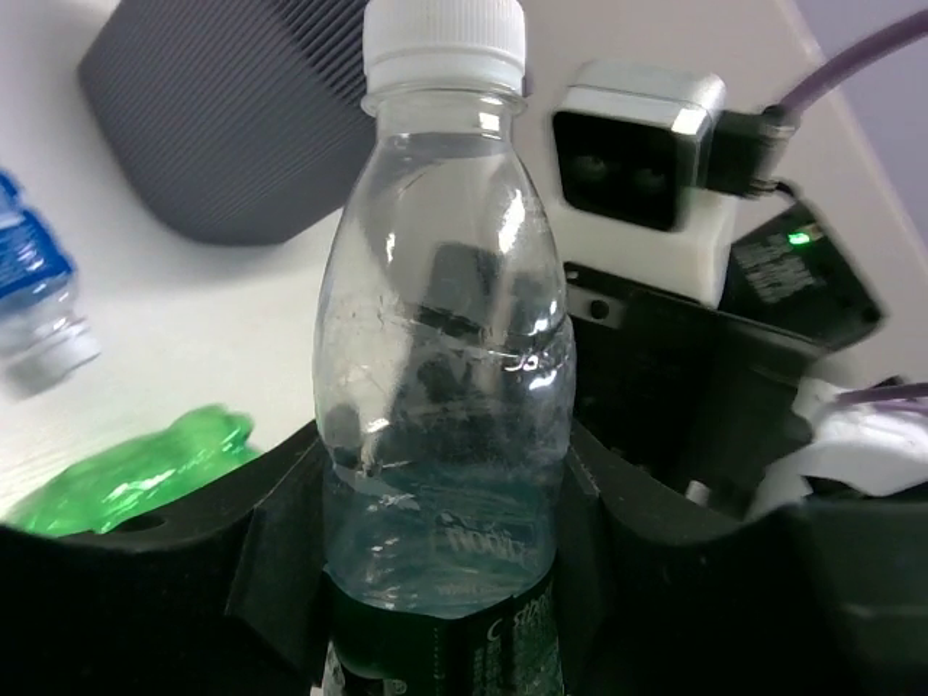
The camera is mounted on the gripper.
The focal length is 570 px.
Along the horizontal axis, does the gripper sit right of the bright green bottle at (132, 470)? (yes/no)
yes

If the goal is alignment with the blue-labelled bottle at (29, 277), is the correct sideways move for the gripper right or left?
left

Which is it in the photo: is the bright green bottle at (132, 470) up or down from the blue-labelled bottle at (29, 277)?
down

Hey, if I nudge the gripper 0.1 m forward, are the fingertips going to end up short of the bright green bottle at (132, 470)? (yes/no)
no

